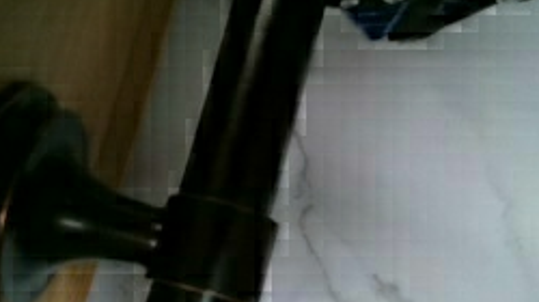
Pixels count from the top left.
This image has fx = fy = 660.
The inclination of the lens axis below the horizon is 74 degrees.
